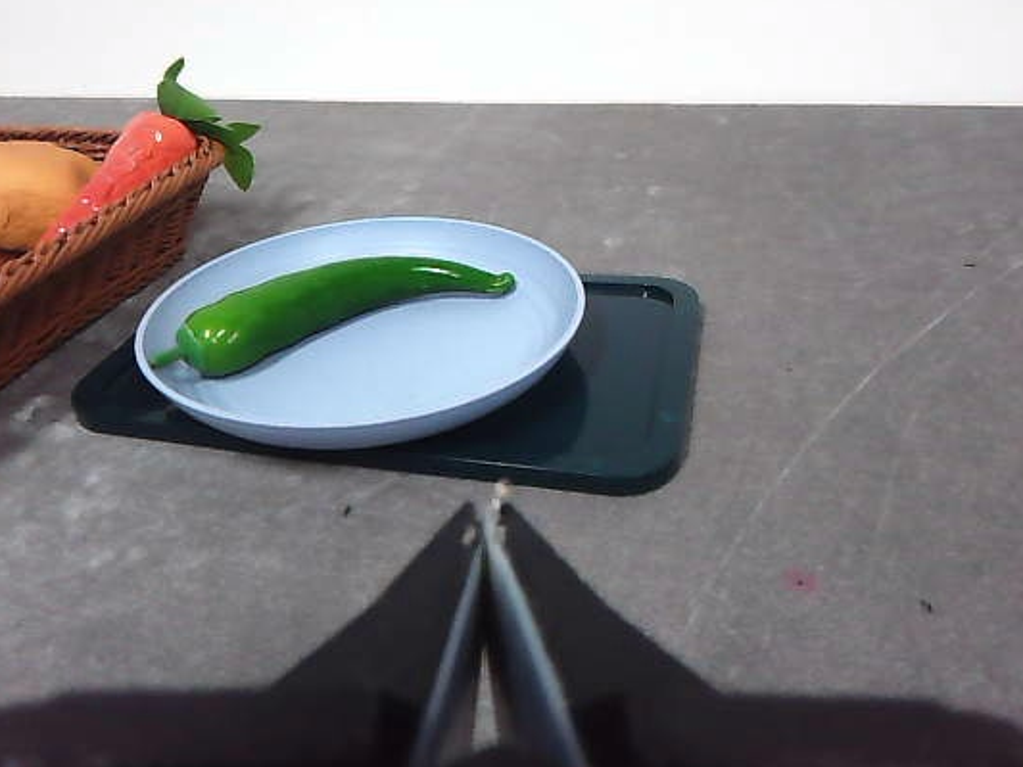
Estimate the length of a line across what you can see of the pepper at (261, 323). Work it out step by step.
True size ≈ 15.5 cm
Endpoints: (150, 357), (463, 264)
Apparent size = √((463 - 150)² + (357 - 264)²) = 327 px
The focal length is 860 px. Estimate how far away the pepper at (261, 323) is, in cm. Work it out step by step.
Depth = focal length × true size / apparent size = 860 × 15.5 / 327 = 40.8 cm
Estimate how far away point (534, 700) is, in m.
0.089
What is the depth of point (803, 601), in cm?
26.9
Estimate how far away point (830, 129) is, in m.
0.625
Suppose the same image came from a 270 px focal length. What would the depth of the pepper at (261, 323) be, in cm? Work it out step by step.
Depth = focal length × true size / apparent size = 270 × 15.5 / 327 = 12.8 cm
